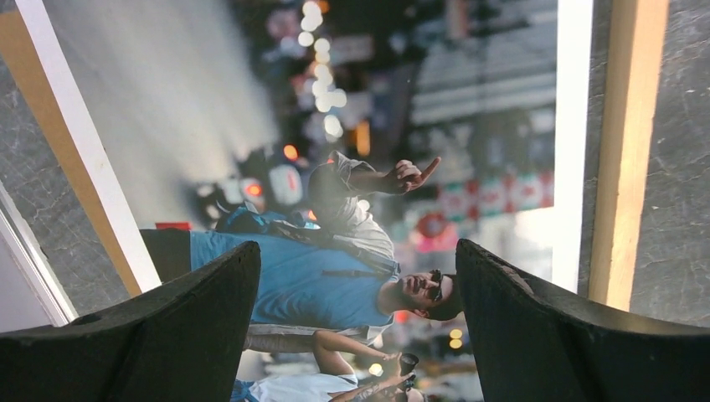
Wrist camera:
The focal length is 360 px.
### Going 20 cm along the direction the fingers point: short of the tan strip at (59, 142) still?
no

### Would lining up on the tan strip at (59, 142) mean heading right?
no

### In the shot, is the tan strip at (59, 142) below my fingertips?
no

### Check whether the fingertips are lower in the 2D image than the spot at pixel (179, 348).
no

